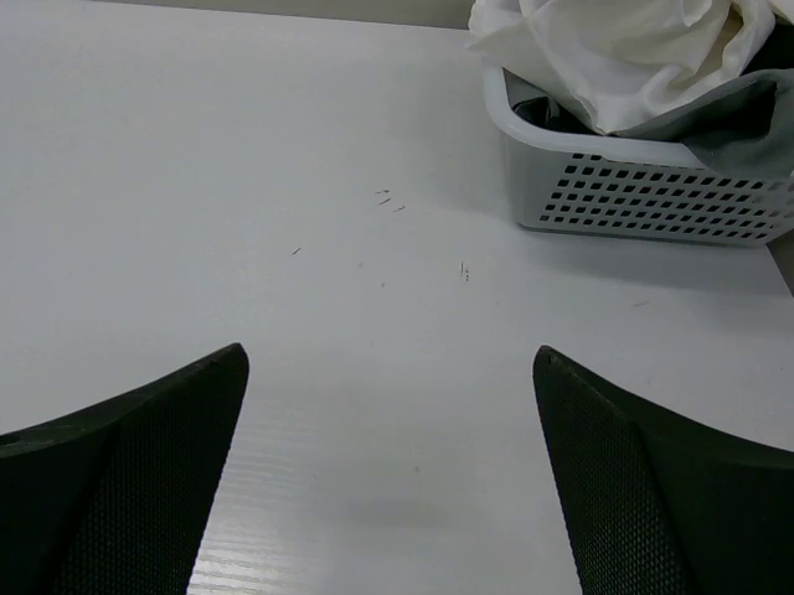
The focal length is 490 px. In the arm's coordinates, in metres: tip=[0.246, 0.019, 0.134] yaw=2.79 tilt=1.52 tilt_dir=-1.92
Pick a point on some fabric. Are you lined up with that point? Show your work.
Fabric: at (622, 62)
Going straight down, the gripper lands at: (391, 477)
Error right in the picture ≈ 0.130 m
Error up in the picture ≈ 0.205 m
Picture right, in the arm's axes = (cos(yaw), sin(yaw)) = (cos(2.79), sin(2.79)) = (-0.939, 0.344)
Picture up, in the arm's axes = (-sin(yaw), cos(yaw)) = (-0.344, -0.939)
Move = error right × picture right + error up × picture up = 0.130 × (-0.939, 0.344) + 0.205 × (-0.344, -0.939) = (-0.193, -0.148) m
Goal = tip + move = (0.246, 0.019) + (-0.193, -0.148) = (0.053, -0.129) m
Distance to move = √((-0.193)² + (-0.148)²) = 0.243 m
Lined up (within 0.02 m)? 0.243 ≥ 0.02, so no
